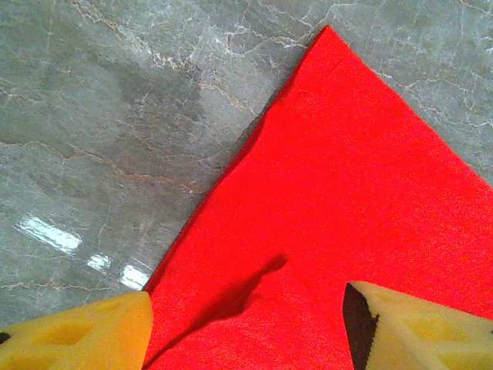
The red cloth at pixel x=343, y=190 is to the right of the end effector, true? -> yes
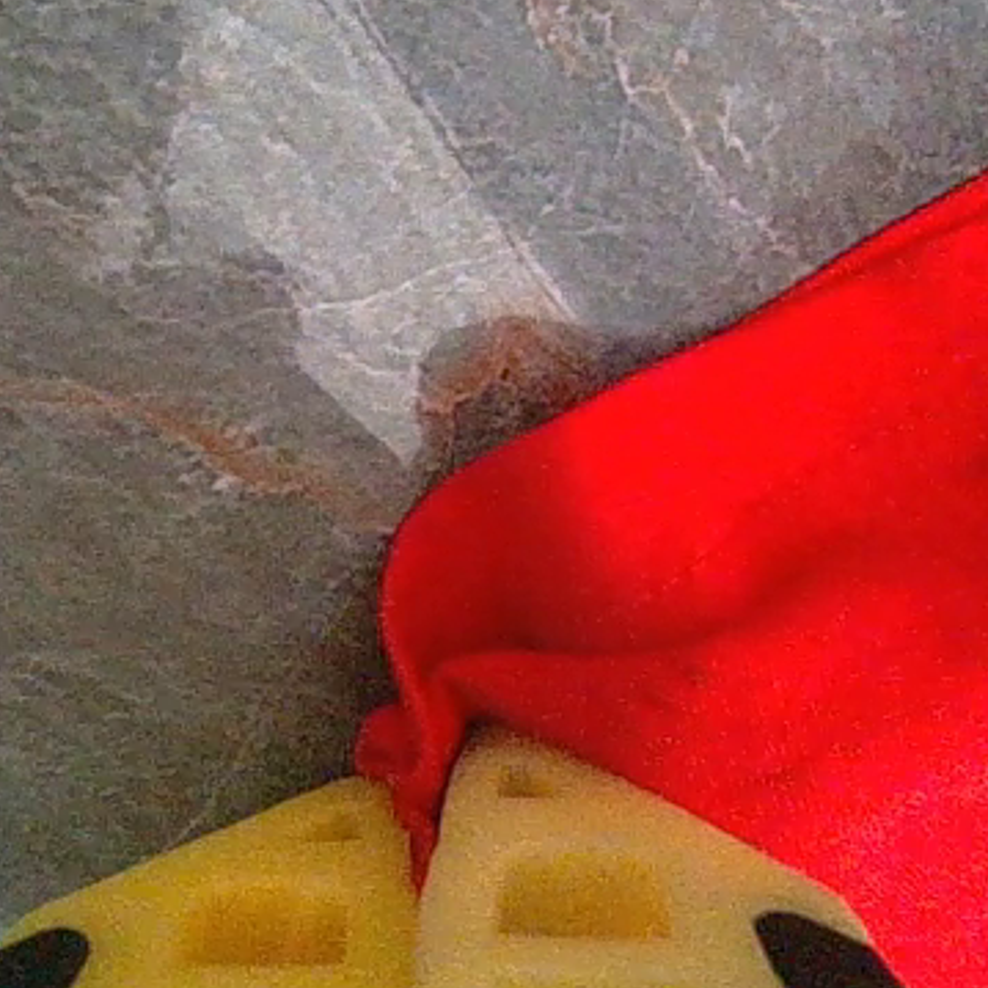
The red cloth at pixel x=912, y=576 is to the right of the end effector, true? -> yes
